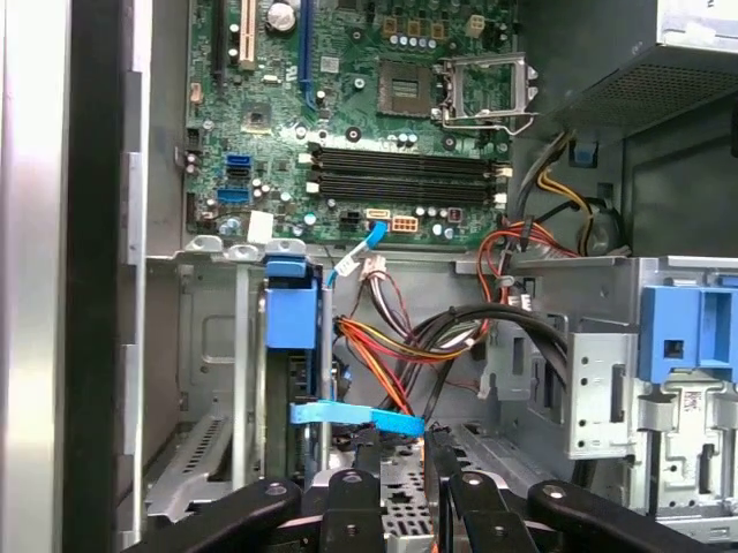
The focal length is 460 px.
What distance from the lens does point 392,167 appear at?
346 millimetres

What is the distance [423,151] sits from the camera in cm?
35.5

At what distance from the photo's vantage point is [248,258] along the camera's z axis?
0.197m

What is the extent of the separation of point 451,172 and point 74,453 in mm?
295

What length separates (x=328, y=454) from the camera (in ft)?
0.710

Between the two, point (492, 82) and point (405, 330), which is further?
point (492, 82)

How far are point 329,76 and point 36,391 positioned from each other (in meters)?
0.280

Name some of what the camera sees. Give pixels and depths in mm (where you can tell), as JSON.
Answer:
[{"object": "thin blue cable", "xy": [353, 417]}, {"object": "disk", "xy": [291, 328], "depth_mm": 202}]

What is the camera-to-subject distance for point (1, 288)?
0.544 feet

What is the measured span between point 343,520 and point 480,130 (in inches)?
13.02

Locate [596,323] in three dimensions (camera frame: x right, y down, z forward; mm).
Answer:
(126, 23, 251)

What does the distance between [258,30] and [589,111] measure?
24.6 cm

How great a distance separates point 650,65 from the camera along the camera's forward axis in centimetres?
24.7

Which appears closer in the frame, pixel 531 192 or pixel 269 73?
pixel 269 73

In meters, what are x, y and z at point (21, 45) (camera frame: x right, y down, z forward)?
(-0.127, -0.087, 0.166)

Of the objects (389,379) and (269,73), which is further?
(269,73)

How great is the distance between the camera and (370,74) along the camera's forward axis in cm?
34.9

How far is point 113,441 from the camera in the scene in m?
0.177
